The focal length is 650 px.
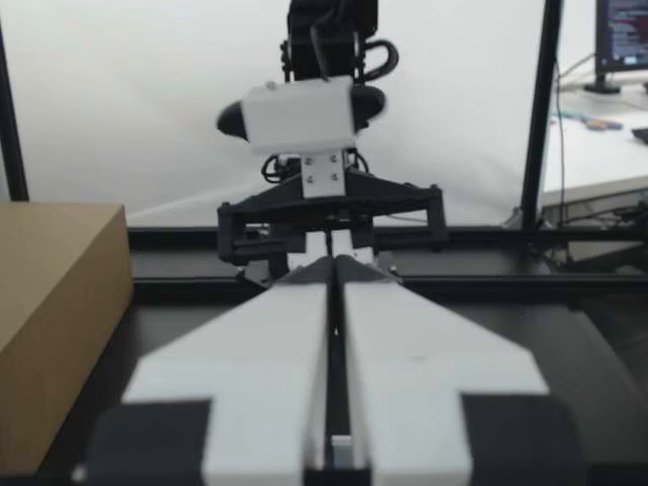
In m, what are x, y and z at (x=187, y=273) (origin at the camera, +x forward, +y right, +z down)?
(0.838, -0.202, 0.045)

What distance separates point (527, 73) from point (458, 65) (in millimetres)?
93

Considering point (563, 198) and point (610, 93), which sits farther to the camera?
point (610, 93)

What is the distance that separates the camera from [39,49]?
0.858 metres

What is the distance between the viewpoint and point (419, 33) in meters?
0.862

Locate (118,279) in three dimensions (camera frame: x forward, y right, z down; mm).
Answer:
(724, -252, 45)

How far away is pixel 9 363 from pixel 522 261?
62.5 centimetres

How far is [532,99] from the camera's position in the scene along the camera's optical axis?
2.905 ft

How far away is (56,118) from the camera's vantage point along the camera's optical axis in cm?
89.8

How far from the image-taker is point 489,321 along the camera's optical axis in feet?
2.385

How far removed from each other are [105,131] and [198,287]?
30.3cm

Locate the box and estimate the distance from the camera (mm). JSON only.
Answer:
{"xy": [51, 324], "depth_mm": 543}

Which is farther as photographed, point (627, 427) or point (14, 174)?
point (14, 174)

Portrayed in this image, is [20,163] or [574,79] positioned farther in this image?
[574,79]

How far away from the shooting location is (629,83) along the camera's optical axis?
1898 mm

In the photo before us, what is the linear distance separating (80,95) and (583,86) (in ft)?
4.766

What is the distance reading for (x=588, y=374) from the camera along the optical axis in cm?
63.7

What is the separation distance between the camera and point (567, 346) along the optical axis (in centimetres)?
68.0
